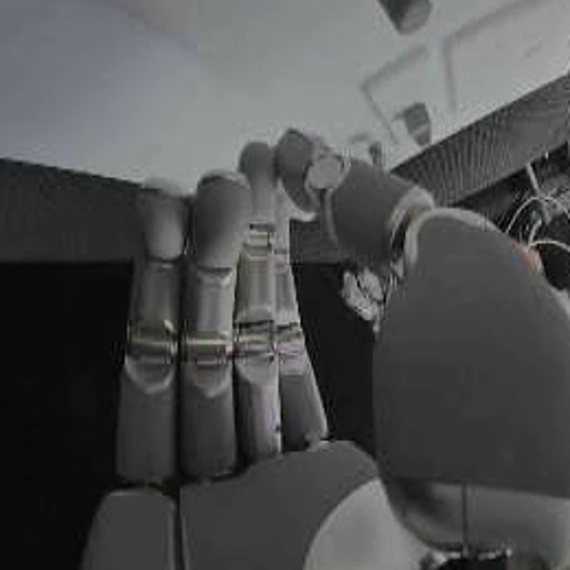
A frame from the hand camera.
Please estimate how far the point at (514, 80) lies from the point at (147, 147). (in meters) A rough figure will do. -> About 0.33 meters
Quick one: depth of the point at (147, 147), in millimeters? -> About 183 millimeters
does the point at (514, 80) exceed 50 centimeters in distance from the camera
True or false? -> False
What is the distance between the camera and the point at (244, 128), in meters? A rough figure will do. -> About 0.20 meters
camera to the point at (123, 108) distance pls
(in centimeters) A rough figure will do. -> About 14 centimeters
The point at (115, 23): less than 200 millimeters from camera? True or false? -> True
